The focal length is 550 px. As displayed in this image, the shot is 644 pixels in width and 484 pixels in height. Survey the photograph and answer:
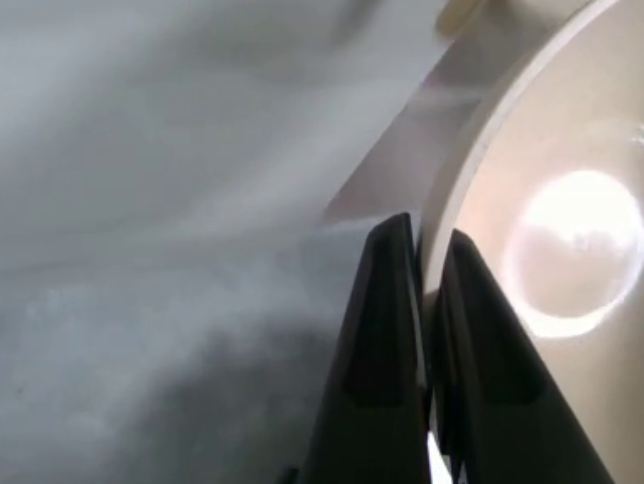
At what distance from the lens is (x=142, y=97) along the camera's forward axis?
255 millimetres

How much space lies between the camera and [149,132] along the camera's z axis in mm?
289

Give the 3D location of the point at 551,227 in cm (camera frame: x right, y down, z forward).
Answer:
(7.3, -0.5, 17.0)

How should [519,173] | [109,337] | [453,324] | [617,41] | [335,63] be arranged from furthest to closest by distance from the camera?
[109,337] → [335,63] → [519,173] → [617,41] → [453,324]

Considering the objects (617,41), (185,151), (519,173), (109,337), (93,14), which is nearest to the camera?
(617,41)

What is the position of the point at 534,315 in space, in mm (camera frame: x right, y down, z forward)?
(69, 24, 173)

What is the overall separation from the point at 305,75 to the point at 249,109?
1.45 inches

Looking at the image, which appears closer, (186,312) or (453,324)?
(453,324)

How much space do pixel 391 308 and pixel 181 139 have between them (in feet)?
0.788

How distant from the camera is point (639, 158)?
0.166 m

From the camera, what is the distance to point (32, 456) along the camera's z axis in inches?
24.28

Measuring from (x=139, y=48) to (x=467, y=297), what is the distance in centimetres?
17.6

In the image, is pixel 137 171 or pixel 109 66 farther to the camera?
pixel 137 171

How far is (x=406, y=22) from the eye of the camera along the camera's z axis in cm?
24.8

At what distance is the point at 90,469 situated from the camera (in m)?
0.627

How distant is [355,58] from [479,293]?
0.198m

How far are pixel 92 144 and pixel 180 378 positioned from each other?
0.445m

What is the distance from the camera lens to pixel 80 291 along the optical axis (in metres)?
0.666

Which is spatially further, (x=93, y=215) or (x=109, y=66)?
(x=93, y=215)

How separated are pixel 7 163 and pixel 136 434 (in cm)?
45.1

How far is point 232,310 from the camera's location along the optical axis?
27.78 inches

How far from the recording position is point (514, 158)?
153 millimetres

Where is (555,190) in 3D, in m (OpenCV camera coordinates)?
(0.073, -0.016, 0.167)
